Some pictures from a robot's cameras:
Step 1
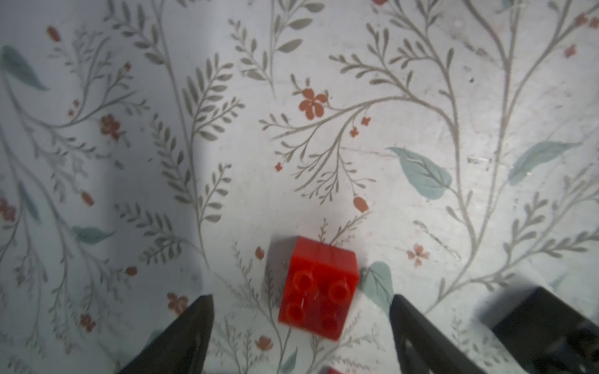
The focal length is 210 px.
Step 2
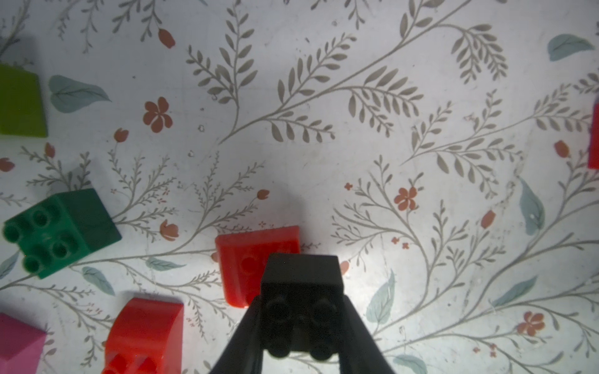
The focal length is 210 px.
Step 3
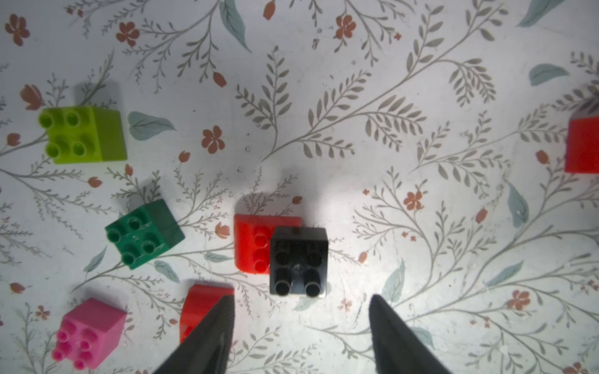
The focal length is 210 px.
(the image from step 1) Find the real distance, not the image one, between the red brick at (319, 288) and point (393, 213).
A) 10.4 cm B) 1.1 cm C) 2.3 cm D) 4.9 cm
D
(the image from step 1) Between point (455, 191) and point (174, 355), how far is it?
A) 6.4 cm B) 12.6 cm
B
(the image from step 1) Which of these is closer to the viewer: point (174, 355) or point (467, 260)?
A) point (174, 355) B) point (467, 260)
A
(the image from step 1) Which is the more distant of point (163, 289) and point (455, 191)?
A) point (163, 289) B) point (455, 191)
A
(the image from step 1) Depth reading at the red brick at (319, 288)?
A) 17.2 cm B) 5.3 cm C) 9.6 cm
C
